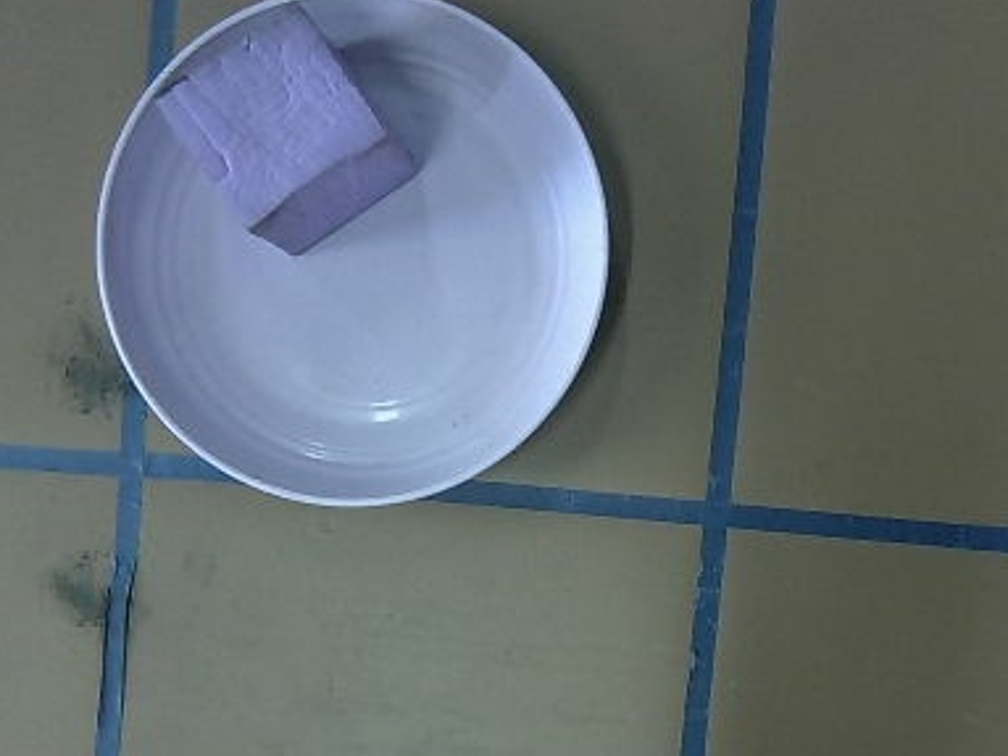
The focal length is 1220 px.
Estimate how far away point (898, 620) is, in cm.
48.9
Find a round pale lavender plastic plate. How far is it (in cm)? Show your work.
Location: (367, 370)
Edge pixels: (98, 244), (606, 244)
Apparent span = 606 − 98 = 508 px
Physical span ≈ 19.6 cm
Depth = focal length × physical span / apparent span = 1220 × 19.6 / 508 = 47.1 cm
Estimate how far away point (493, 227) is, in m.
0.486
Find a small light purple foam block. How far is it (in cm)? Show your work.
Location: (272, 119)
Edge pixels: (221, 44), (346, 220)
Apparent span = √((346 − 221)² + (220 − 44)²) = 216 px
Physical span ≈ 7.6 cm
Depth = focal length × physical span / apparent span = 1220 × 7.6 / 216 = 42.9 cm
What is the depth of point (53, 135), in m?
0.493
